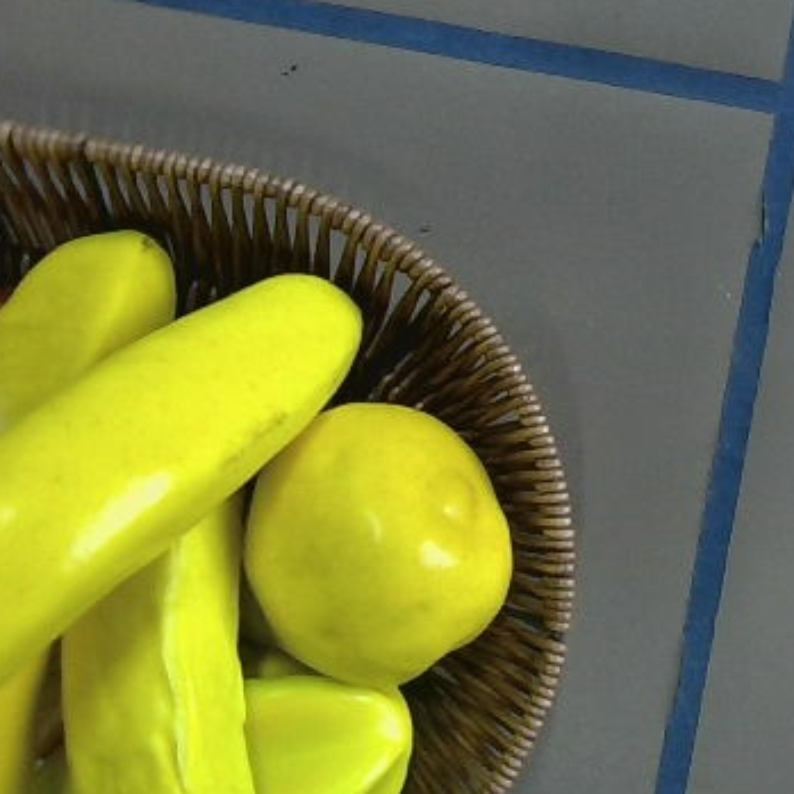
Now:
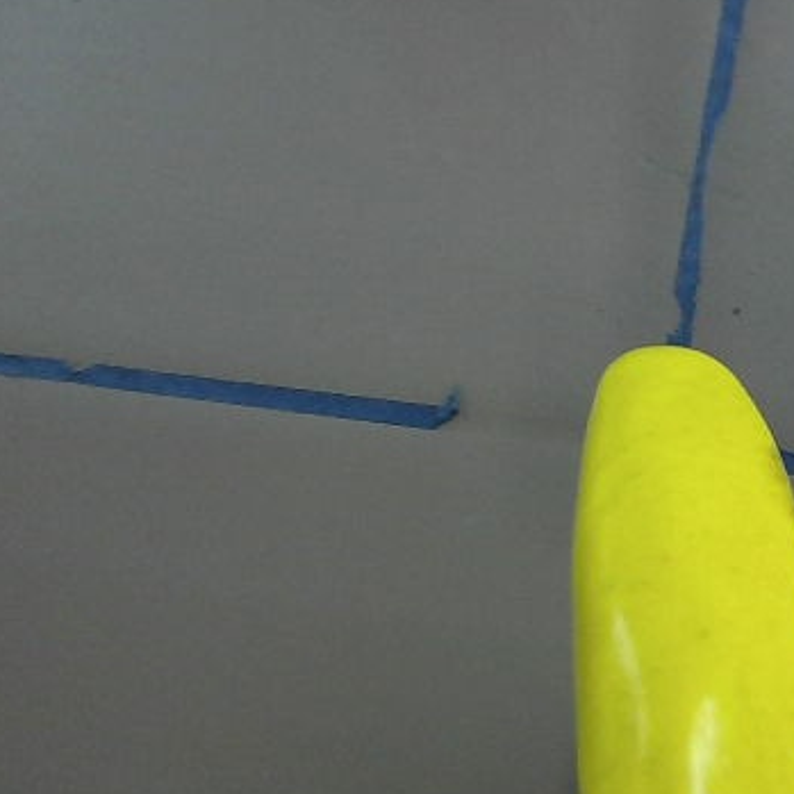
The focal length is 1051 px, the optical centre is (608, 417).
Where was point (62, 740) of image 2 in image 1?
out of view
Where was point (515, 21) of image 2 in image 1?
out of view
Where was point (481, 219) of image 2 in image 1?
out of view
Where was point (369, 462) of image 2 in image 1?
out of view
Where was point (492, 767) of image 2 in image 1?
out of view
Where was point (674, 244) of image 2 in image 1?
out of view
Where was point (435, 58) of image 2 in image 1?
out of view
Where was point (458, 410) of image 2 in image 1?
out of view
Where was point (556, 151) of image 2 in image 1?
out of view
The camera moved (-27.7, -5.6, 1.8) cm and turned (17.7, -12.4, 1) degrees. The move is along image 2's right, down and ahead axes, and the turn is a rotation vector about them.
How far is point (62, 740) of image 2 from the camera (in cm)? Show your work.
In image 1: out of view, so can't triangulate
Depth ≈ 42.5 cm
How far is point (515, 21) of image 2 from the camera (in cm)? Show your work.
In image 1: out of view, so can't triangulate
Depth ≈ 46.3 cm
